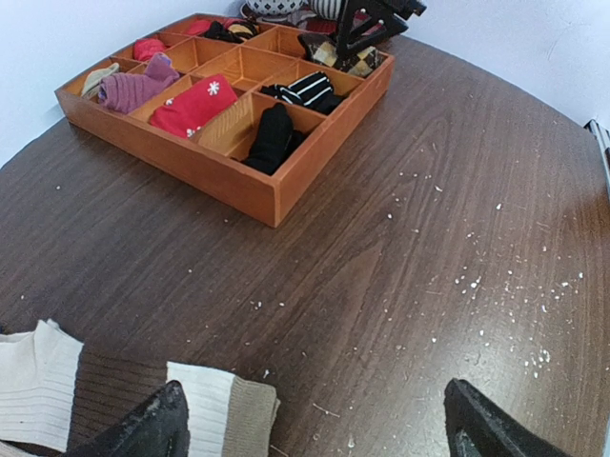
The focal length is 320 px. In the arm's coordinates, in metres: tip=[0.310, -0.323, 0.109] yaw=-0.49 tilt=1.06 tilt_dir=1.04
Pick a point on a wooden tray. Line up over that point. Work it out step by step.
Wooden tray: at (202, 161)
Spot straight below the gripper: (306, 418)
Offset right in the image ≈ -0.083 m
Offset up in the image ≈ 0.166 m
Image right, in the arm's axes = (cos(yaw), sin(yaw)) = (cos(-0.49), sin(-0.49)) = (0.882, -0.471)
Image up, in the arm's axes = (-sin(yaw), cos(yaw)) = (0.471, 0.882)
Move = offset right * image right + offset up * image up = -0.083 * (0.882, -0.471) + 0.166 * (0.471, 0.882) = (0.005, 0.186) m
Goal = tip + move = (0.310, -0.323) + (0.005, 0.186) = (0.315, -0.137) m
Length of the move = sqrt(0.005^2 + 0.186^2) = 0.186 m
Lined up to begin with (within 0.02 m)? 0.186 >= 0.02, so no
